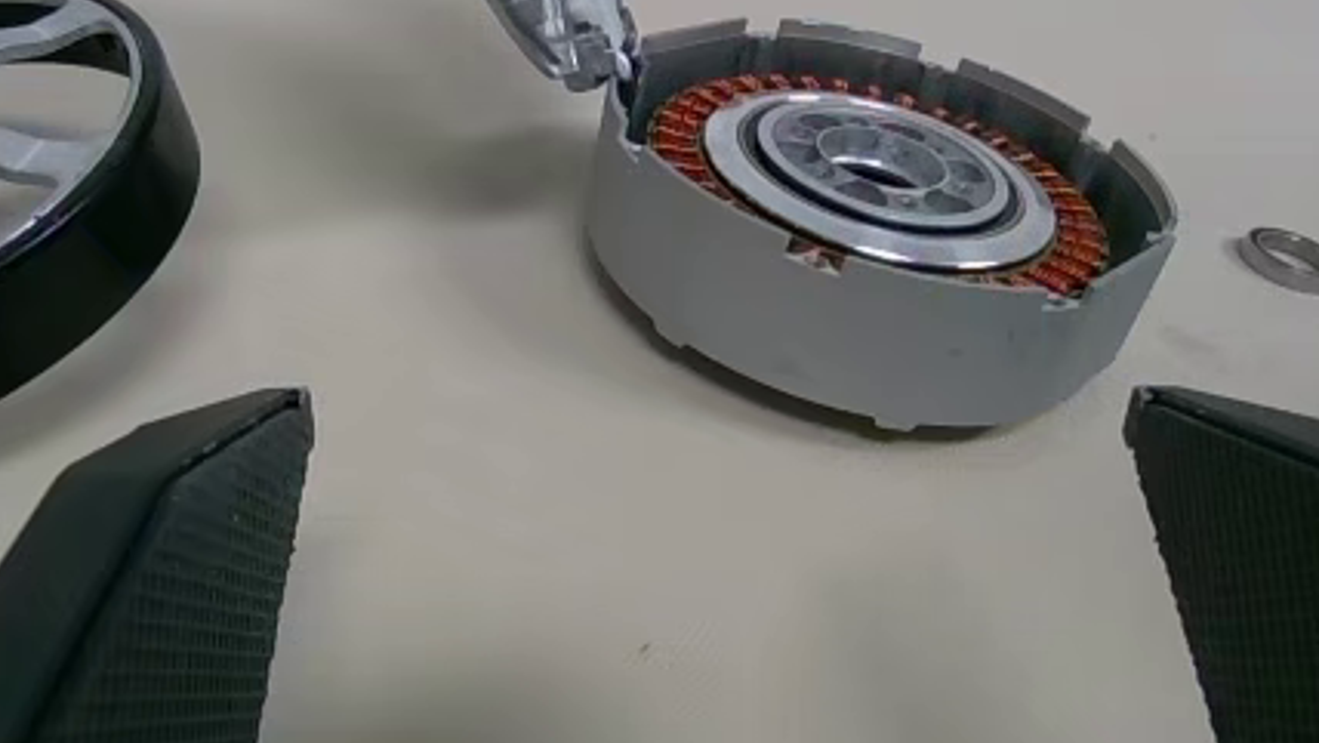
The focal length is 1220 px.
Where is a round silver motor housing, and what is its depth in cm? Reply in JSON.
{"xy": [901, 346], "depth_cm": 17.1}
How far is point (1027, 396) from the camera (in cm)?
18.0
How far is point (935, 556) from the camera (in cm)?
16.4
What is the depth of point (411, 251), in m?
0.201
